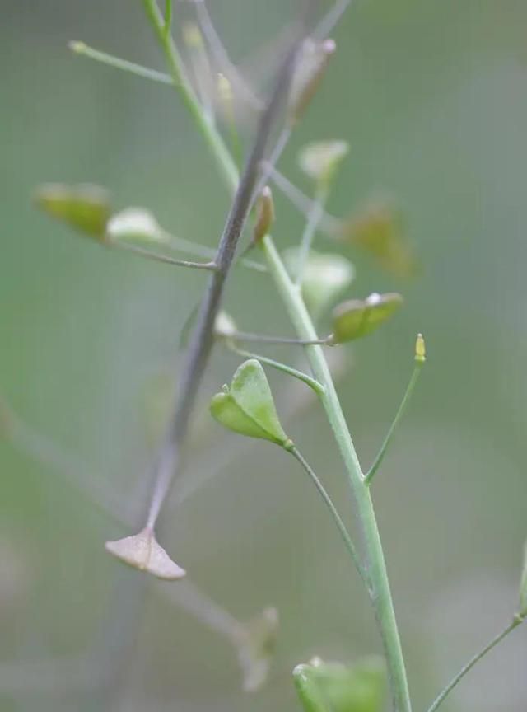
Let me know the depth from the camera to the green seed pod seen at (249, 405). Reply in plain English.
I'd say 11.1 cm.
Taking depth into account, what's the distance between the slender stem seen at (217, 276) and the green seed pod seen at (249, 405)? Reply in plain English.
Straight line: 1.1 cm.
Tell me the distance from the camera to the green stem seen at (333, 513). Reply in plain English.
10.8 cm.
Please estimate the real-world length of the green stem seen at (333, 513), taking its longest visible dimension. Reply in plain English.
Best guess, 1.1 cm.
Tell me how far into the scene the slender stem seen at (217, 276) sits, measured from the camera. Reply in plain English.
I'd estimate 11.7 cm.
